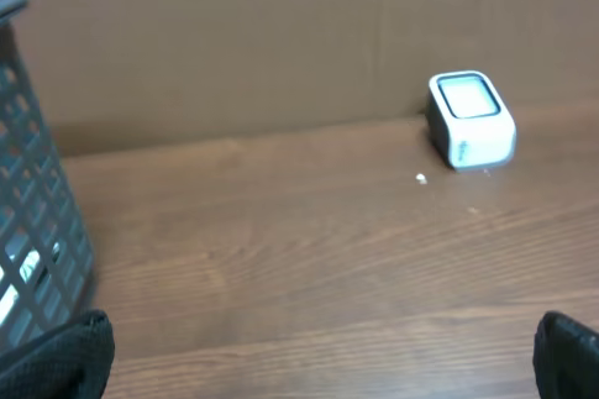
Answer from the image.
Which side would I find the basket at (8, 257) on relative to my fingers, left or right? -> left
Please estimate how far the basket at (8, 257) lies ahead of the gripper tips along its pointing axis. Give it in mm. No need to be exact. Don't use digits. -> one hundred fifty-three millimetres
